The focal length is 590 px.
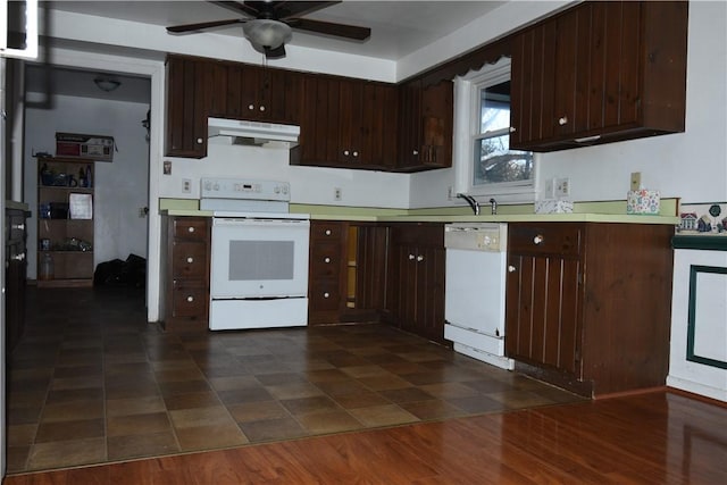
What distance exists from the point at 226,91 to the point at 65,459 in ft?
11.3

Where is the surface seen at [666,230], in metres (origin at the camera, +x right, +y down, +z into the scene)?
(1.58, -0.07, 3.09)

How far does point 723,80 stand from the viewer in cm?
291

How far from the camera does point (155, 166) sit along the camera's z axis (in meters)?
4.84

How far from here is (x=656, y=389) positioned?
3.07m

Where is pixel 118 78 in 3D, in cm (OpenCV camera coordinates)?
(-276, -184, 666)

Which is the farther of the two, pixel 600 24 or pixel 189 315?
pixel 189 315

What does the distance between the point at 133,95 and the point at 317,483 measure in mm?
6841

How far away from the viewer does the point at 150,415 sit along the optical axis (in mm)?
2475

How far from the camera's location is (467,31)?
449 centimetres

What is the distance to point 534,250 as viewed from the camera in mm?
3188

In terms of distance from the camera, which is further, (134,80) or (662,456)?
(134,80)

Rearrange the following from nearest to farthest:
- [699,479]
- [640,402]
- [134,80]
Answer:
[699,479]
[640,402]
[134,80]

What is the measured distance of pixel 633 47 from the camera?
303 centimetres

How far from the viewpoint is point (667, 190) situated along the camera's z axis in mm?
3145

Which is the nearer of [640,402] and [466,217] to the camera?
[640,402]

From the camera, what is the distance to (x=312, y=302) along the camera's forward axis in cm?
475

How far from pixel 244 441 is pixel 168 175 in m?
3.20

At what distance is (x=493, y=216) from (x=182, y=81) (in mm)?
2751

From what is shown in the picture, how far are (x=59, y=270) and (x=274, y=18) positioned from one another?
212 inches

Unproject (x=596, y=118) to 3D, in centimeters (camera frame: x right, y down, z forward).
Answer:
(127, -67, 322)

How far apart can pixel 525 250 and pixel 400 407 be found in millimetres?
1171

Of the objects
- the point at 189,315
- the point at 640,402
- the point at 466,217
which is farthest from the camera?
the point at 189,315
